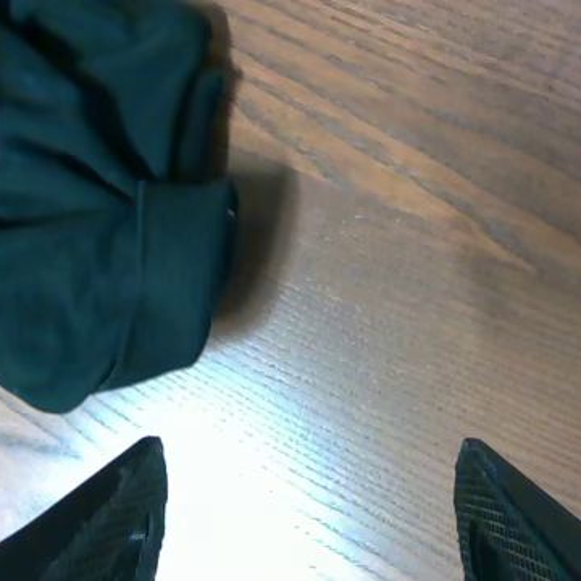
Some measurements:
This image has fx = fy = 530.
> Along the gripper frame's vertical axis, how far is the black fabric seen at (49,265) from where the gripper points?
0.021 metres down.
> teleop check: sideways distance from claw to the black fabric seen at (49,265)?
0.124 metres to the left.
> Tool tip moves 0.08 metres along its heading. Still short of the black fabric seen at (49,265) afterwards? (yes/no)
Yes.
